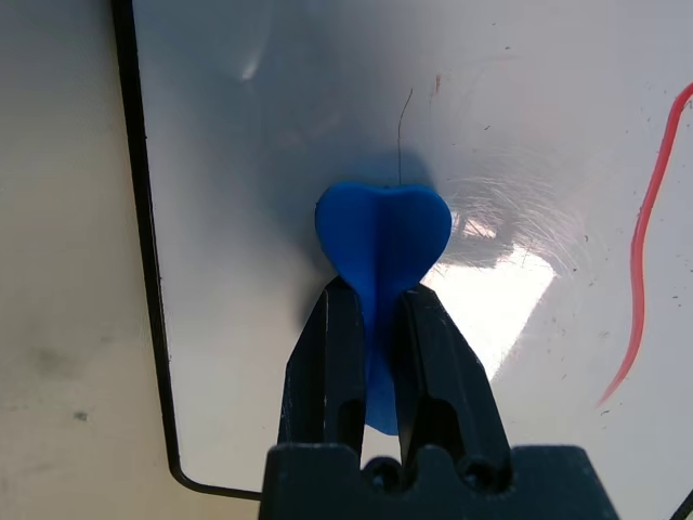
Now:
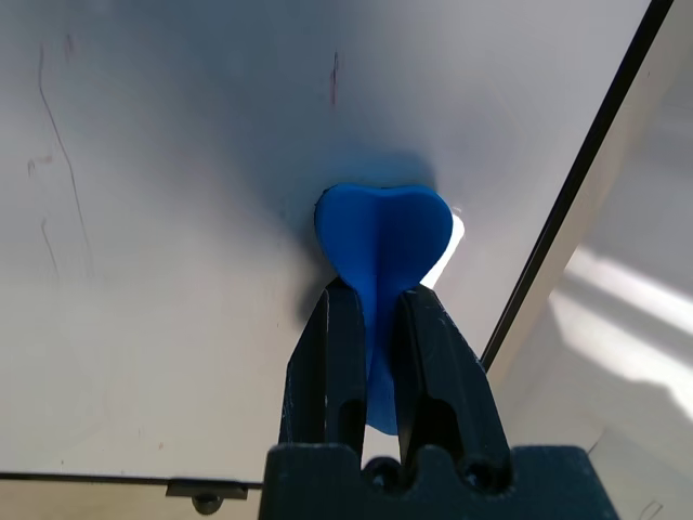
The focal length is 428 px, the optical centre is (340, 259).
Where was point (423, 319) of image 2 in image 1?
on the gripper
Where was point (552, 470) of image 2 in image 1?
on the gripper
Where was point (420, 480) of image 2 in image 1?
on the gripper
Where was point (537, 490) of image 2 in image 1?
on the gripper
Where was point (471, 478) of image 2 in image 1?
on the gripper
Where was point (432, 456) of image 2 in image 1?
on the gripper
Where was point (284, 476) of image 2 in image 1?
on the gripper
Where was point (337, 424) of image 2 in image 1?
on the gripper
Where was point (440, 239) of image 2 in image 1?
on the gripper
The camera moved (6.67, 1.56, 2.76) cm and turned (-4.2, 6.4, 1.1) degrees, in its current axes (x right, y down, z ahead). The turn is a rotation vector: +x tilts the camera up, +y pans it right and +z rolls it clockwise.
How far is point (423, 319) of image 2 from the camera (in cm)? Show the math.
Match in image 1: it moves with the camera, so can't triangulate
Depth by eye ≈ 10.0 cm
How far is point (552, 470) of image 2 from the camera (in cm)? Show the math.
Match in image 1: it moves with the camera, so can't triangulate
Depth by eye ≈ 6.3 cm
